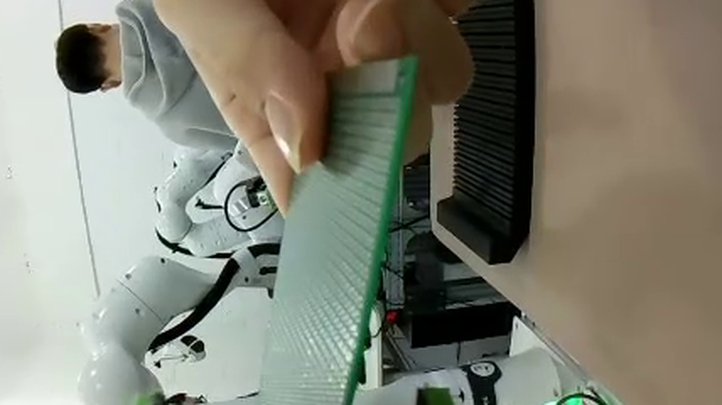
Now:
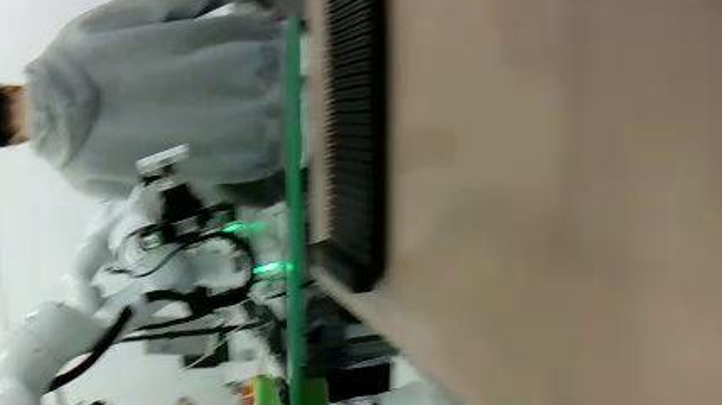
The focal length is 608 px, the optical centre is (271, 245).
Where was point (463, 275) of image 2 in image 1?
[625, 262]
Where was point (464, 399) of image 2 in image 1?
[614, 394]
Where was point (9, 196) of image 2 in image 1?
[89, 128]
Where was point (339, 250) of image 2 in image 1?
[472, 214]
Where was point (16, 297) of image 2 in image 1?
[98, 229]
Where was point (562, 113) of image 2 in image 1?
out of view
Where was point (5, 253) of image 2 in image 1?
[87, 185]
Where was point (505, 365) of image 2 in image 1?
[670, 368]
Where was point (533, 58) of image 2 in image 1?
out of view
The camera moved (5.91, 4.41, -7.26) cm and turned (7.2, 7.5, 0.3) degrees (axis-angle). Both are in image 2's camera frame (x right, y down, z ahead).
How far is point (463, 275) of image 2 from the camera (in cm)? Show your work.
In image 1: (625, 262)
Lens distortion: too large to triangulate
Depth: about 57.0 cm
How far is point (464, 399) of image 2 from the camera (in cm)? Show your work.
In image 1: (614, 394)
Lens distortion: too large to triangulate
Depth: about 57.7 cm
